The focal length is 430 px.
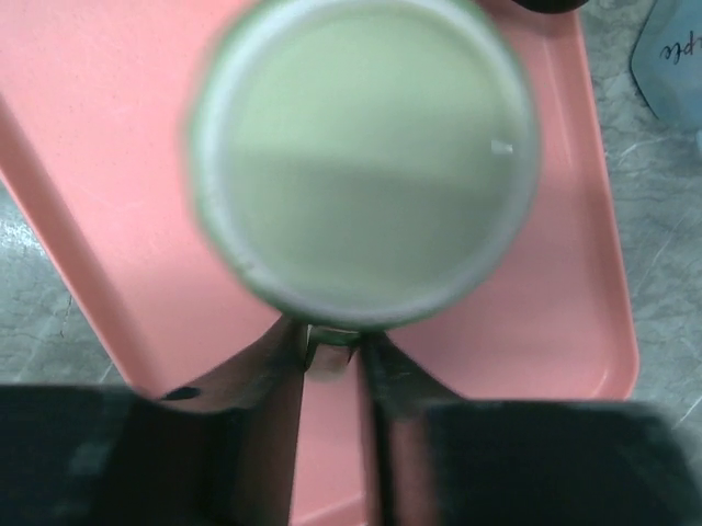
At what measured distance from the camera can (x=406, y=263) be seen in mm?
121

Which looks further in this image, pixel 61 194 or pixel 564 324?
pixel 564 324

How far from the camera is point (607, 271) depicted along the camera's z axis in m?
0.203

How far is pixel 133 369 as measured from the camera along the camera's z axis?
0.182 meters

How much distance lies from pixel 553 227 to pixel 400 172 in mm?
114

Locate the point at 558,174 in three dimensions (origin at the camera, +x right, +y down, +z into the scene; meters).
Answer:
(0.093, -0.041, 0.190)

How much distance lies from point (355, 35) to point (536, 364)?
0.586 ft

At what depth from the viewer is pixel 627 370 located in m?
0.216

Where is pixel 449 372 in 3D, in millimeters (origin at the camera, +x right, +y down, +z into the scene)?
(49, 52, 210)

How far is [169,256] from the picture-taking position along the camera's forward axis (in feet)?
0.582

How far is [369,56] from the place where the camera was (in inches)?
4.32

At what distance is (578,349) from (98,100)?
0.793 feet

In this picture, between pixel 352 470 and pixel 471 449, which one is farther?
pixel 352 470

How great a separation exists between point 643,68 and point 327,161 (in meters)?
0.150

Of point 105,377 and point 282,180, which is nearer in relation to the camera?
point 282,180

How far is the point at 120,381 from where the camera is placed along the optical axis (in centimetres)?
19.2

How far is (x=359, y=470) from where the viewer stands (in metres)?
0.218
